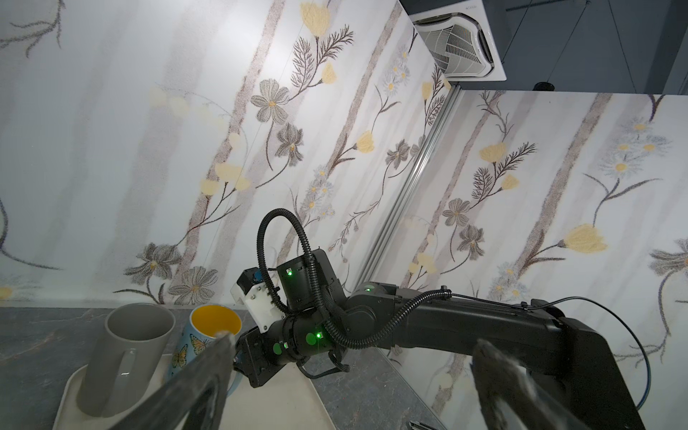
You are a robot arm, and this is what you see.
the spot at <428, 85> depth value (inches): 35.1
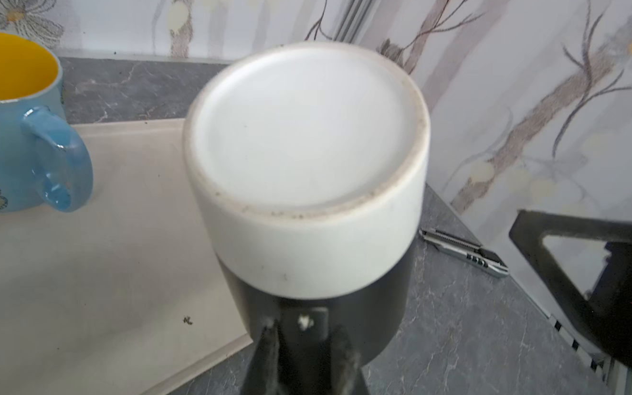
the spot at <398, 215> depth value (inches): 3.1
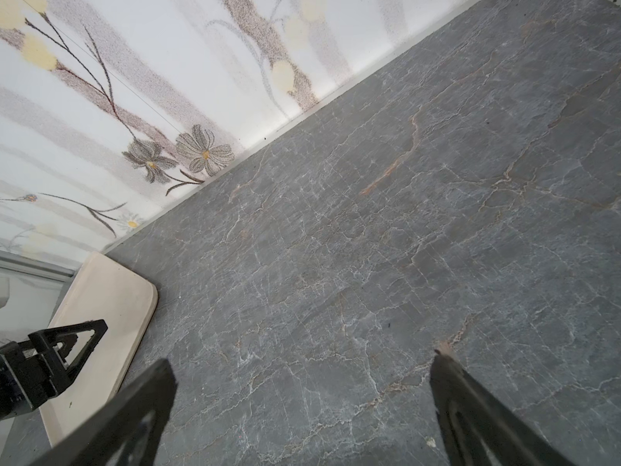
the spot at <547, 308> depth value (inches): 7.6
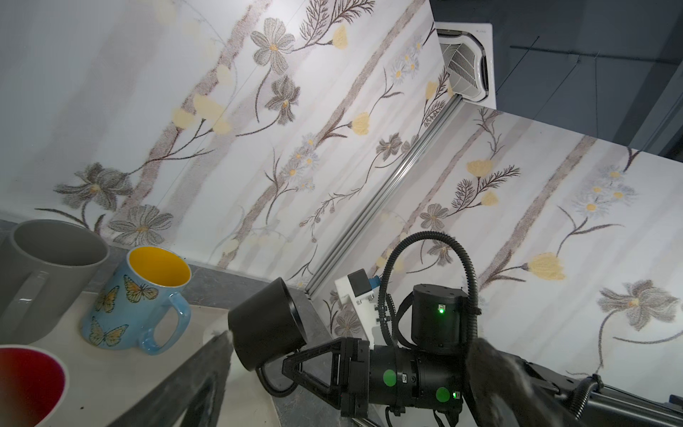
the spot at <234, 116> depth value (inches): 21.4
